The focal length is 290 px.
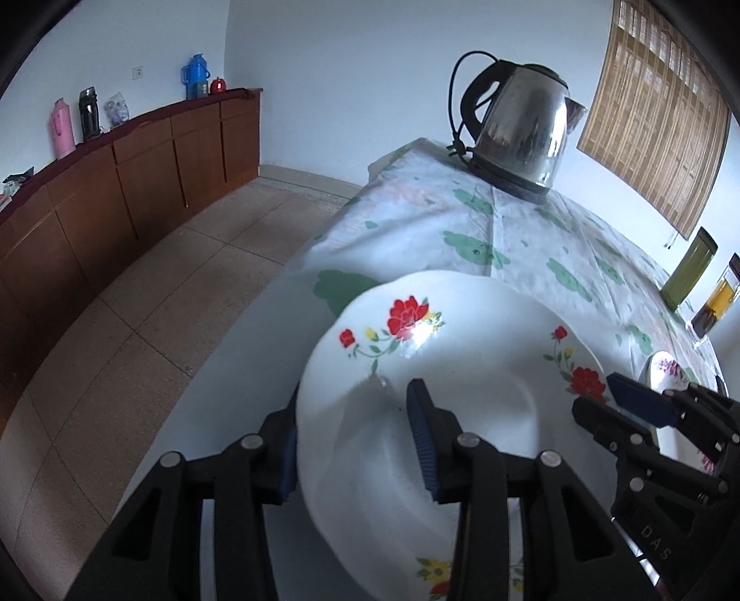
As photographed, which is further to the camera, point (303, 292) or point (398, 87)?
point (398, 87)

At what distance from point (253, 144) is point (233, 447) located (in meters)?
2.348

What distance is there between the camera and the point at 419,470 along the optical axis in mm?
115

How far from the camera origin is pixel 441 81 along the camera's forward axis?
3.780ft

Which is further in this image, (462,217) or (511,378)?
(462,217)

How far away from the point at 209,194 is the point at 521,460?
2129 millimetres

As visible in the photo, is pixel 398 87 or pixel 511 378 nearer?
pixel 511 378

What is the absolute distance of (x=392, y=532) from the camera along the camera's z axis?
0.297 ft

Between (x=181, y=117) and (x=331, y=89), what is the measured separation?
3.178 feet

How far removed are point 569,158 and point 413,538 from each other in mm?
1910

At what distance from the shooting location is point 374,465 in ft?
0.364

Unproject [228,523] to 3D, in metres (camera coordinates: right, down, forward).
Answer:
(-0.029, 0.045, 0.044)

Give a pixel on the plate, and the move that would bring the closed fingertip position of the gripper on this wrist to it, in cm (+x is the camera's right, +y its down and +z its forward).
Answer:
(370, 427), offset (0.4, 1.6, -0.9)

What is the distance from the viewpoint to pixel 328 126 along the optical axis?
5.306 feet

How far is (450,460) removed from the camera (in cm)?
7.1

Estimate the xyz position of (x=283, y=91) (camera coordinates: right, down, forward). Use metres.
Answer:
(-0.562, -1.608, 1.496)

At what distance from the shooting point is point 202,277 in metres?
1.247

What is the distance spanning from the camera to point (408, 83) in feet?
4.049
